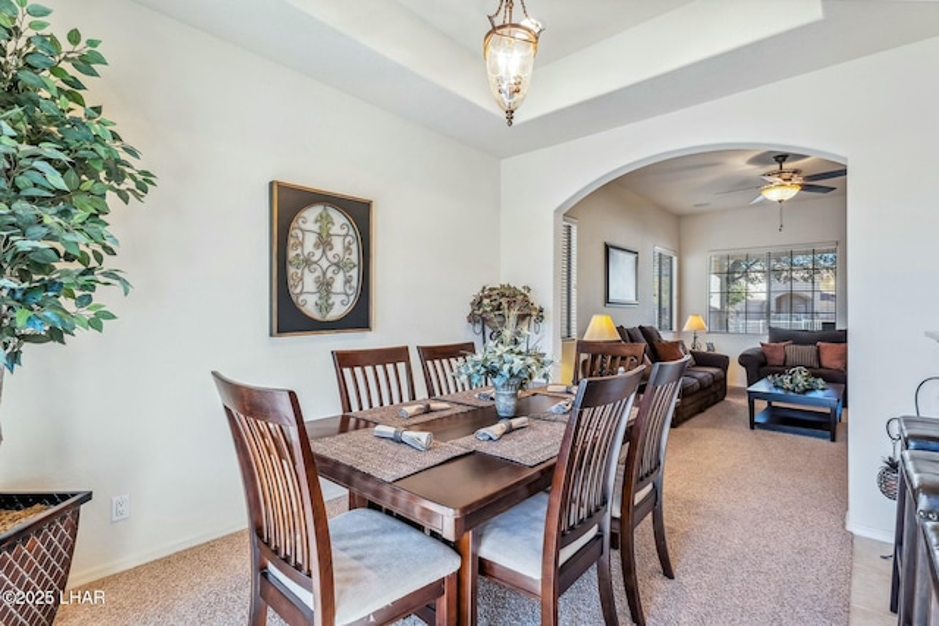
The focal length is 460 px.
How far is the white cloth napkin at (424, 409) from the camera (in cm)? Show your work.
Edge pixels: (398, 414), (449, 404)
Actual size ≈ 24.3 cm
Size in pixels = √((449 − 398)² + (414 − 404)²) = 52 px
Distance from the camera = focal length × actual size / size in pixels = 460 × 24.3 / 52 = 215.0 cm
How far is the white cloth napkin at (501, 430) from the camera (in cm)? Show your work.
Edge pixels: (476, 439), (528, 418)
Actual size ≈ 21.6 cm
Size in pixels = √((528 − 476)² + (439 − 418)²) = 56 px
Distance from the camera = focal length × actual size / size in pixels = 460 × 21.6 / 56 = 177.4 cm
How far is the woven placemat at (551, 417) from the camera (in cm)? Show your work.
Edge pixels: (530, 414), (568, 419)
Actual size ≈ 17.5 cm
Size in pixels = √((568 − 530)² + (419 − 414)²) = 38 px
Distance from the camera = focal length × actual size / size in pixels = 460 × 17.5 / 38 = 211.8 cm
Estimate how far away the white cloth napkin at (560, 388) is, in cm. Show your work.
Edge pixels: (546, 388), (577, 389)
Actual size ≈ 18.1 cm
Size in pixels = √((577 − 546)² + (389 − 388)²) = 31 px
Distance from the camera = focal length × actual size / size in pixels = 460 × 18.1 / 31 = 268.6 cm
